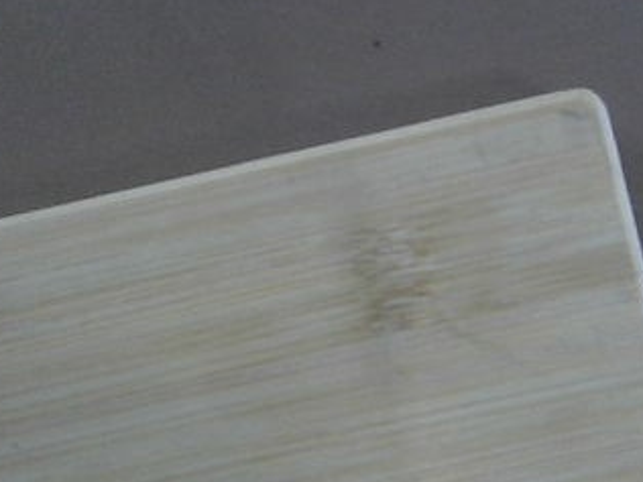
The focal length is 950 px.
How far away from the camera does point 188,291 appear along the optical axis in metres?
0.167

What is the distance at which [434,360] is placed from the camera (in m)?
0.165

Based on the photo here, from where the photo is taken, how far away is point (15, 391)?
0.549 feet

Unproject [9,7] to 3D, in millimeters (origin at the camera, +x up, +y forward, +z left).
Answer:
(46, 184, 61)

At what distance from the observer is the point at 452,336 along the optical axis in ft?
0.542

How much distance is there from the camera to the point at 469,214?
166mm

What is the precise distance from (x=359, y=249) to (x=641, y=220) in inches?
2.19

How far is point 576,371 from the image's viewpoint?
0.539ft

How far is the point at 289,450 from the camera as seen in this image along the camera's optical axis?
165 millimetres

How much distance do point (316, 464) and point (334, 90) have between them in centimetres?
7.0

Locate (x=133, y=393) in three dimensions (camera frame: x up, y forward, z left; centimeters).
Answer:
(-2.7, 16.7, 3.3)

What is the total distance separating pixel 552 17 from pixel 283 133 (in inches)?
2.22

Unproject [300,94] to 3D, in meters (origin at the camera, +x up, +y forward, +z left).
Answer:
(0.028, 0.182, 0.004)

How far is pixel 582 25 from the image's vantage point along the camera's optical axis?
7.11 inches

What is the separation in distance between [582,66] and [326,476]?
0.090 meters

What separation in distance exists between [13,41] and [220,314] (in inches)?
2.72

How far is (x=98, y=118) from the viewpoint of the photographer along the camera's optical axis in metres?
0.183

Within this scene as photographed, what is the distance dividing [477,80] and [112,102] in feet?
0.231
